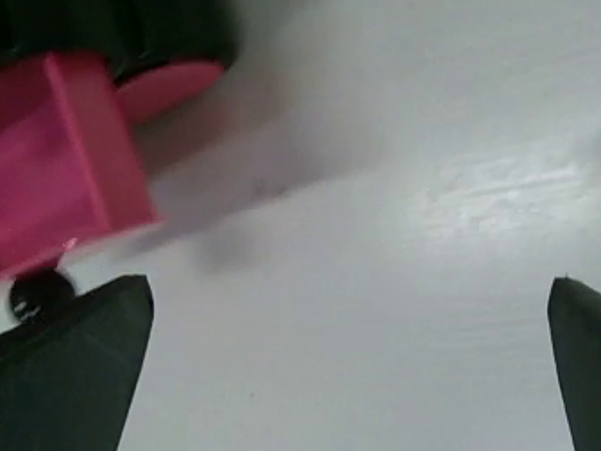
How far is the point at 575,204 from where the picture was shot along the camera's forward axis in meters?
0.248

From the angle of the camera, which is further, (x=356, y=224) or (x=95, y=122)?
(x=356, y=224)

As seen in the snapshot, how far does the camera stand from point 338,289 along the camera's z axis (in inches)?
13.03

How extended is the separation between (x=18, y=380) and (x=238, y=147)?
267mm

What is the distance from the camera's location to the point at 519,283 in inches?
10.56

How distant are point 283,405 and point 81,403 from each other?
0.846 feet

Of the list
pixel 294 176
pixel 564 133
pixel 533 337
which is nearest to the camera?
pixel 564 133

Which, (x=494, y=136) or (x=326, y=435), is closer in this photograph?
(x=494, y=136)

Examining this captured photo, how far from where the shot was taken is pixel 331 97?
1.035 ft

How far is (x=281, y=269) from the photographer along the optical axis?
35.4cm

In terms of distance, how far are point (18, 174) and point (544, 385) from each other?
258mm

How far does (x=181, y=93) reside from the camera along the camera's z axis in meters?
0.356

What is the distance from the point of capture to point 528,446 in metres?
0.277

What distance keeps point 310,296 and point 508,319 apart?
0.342 feet

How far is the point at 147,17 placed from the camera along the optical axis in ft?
0.961

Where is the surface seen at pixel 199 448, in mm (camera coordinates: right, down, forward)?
(-58, 130, 423)

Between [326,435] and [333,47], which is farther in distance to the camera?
[326,435]

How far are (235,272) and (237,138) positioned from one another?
71mm

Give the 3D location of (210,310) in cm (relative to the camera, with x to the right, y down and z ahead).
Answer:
(-4.9, 4.6, 39.5)

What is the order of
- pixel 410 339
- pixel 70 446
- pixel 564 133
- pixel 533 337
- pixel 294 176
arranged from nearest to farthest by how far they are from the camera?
pixel 70 446 < pixel 564 133 < pixel 533 337 < pixel 410 339 < pixel 294 176

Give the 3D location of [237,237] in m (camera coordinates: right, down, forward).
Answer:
(-0.032, 0.006, 0.372)

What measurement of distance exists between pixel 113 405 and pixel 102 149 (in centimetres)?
15.9

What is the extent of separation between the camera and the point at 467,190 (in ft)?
0.908
